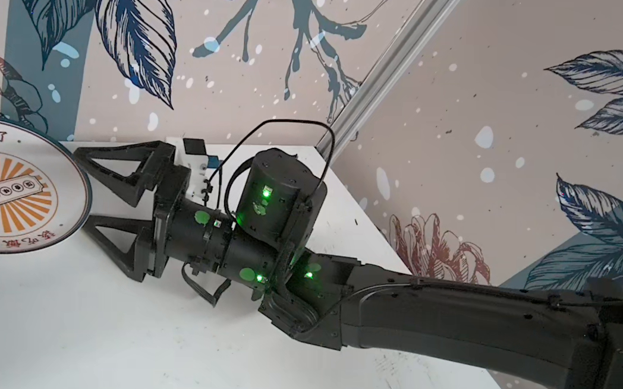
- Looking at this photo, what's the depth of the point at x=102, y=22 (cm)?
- Somewhere near 44.3 centimeters.
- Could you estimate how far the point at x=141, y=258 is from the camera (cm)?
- The point at x=141, y=258 sits about 37.3 centimeters away.
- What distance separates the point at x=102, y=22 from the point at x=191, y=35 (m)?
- ~0.121 meters
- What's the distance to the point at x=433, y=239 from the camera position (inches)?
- Close to 32.7 inches.
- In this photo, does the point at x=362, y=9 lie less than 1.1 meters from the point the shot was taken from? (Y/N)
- Y
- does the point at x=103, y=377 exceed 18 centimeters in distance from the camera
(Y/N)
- Y
